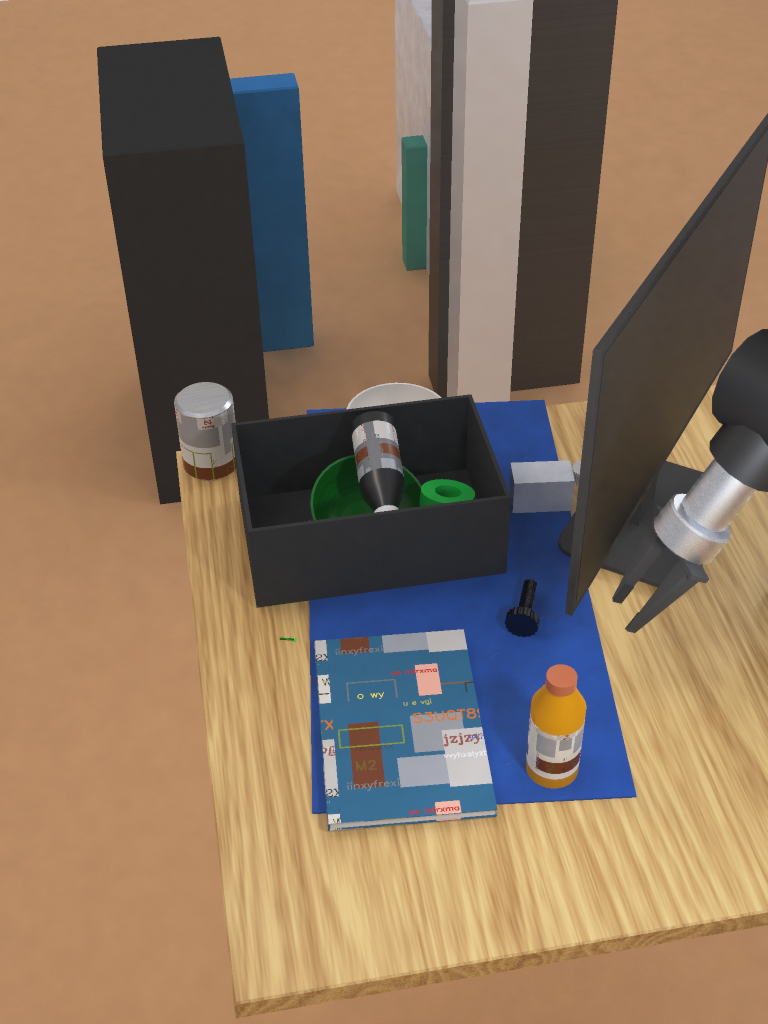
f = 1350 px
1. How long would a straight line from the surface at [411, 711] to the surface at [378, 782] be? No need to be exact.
0.1 m
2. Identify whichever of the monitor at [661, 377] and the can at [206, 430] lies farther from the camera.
The can
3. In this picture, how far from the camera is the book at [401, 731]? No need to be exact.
1.4 m
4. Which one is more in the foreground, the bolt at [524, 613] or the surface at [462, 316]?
The bolt at [524, 613]
